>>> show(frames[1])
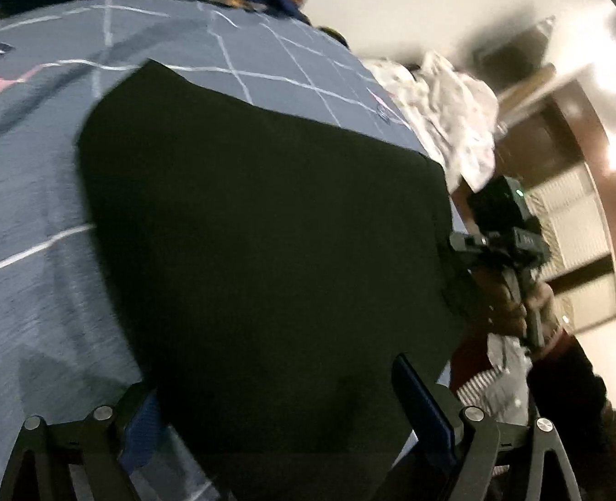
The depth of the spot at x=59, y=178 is 91 millimeters.
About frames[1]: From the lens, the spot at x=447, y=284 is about 235 millimeters away.
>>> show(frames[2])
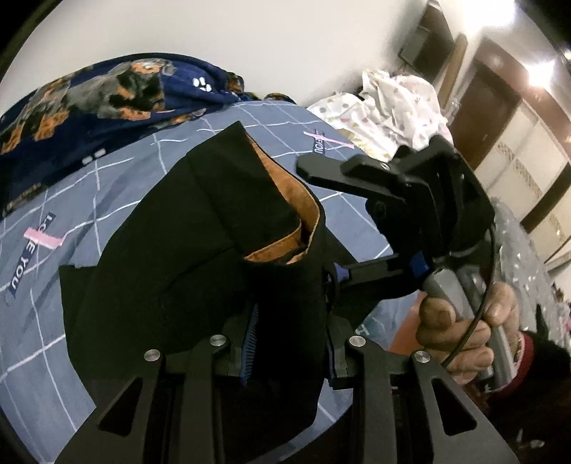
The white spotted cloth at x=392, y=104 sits 749 millimeters from the camera.
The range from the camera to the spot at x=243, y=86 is 535 millimeters.
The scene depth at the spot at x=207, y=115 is 412 millimeters.
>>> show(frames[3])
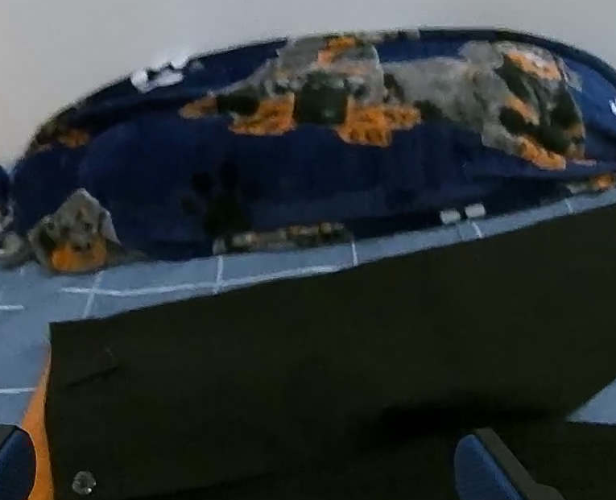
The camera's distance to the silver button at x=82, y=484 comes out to 244 millimeters.
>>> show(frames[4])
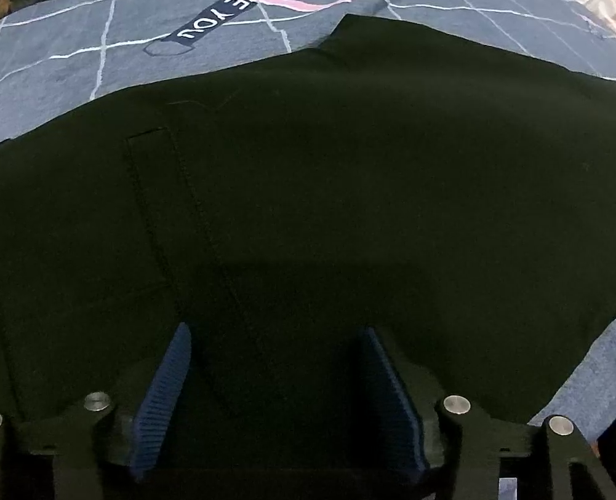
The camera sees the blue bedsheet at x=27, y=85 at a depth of 183 millimeters.
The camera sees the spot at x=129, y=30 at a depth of 223 millimeters.
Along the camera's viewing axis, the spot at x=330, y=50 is 194 millimeters out.
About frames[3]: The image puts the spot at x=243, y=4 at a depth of 532 millimeters.
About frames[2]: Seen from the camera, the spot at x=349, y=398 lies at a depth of 171 millimeters.
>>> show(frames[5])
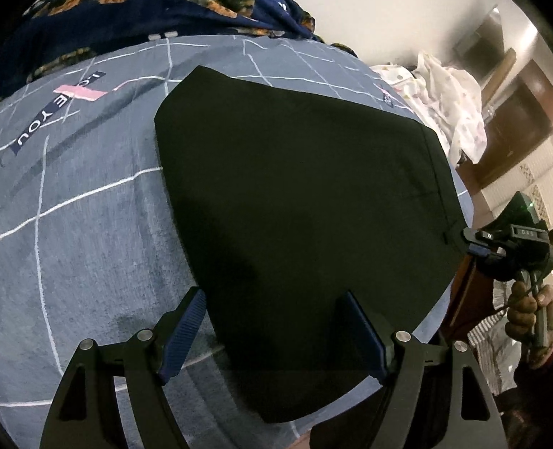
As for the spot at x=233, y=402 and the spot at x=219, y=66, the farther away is the spot at x=219, y=66.
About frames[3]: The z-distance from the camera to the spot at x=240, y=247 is 467 millimeters.
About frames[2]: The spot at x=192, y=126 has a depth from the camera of 372 millimeters.
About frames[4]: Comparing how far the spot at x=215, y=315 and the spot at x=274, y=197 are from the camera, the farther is the spot at x=274, y=197.
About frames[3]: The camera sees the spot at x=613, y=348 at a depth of 311 millimeters.
